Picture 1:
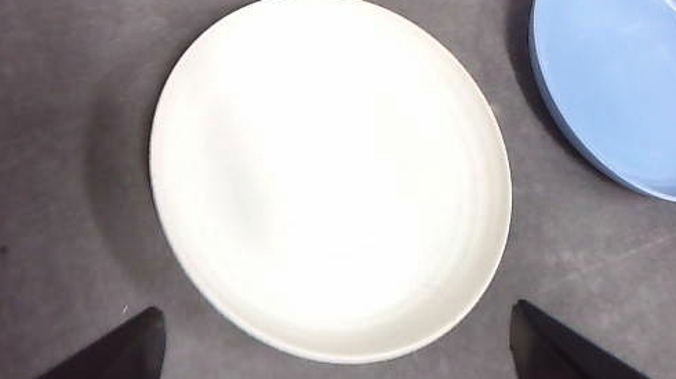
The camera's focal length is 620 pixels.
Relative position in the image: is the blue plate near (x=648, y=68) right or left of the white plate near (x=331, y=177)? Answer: right
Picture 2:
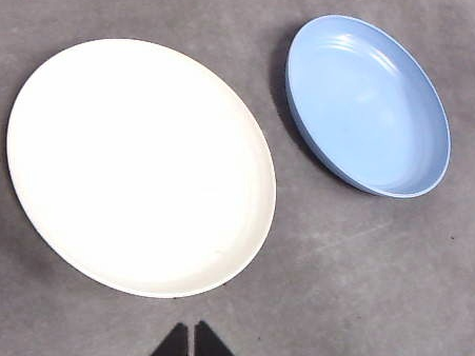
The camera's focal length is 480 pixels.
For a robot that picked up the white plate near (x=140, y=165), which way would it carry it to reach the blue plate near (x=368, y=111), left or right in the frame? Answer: right
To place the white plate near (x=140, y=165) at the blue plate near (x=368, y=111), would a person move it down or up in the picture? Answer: up
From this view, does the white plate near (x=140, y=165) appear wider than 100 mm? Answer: yes
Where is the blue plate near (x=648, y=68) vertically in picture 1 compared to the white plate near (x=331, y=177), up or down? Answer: up
